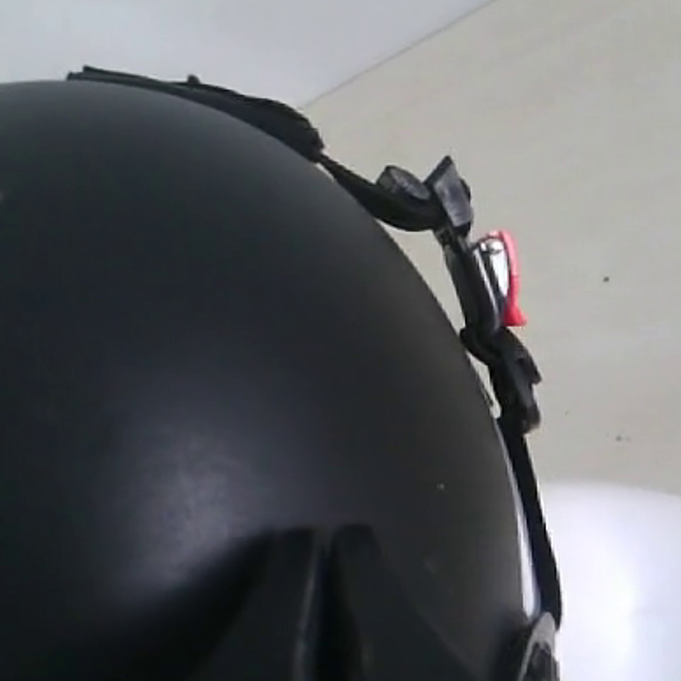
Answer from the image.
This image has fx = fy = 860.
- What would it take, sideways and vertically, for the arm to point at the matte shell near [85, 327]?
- The gripper is lined up with the matte shell near [85, 327] once it moves 2.9cm to the left and 3.9cm up.
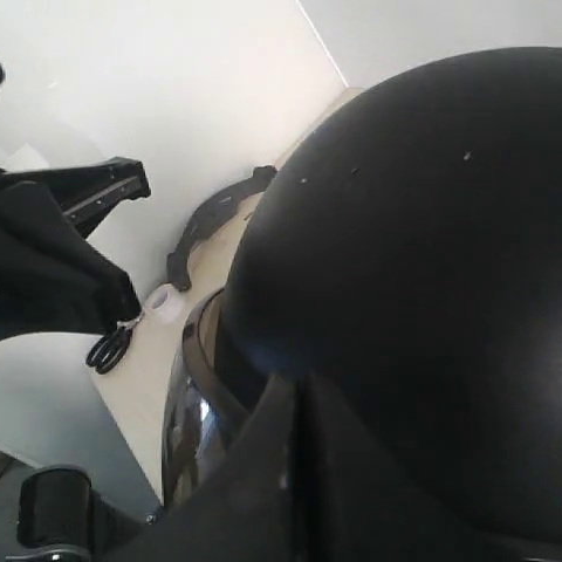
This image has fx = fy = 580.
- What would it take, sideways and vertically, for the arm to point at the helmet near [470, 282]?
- The gripper is lined up with the helmet near [470, 282] once it moves 4.7cm to the right and 1.1cm up.
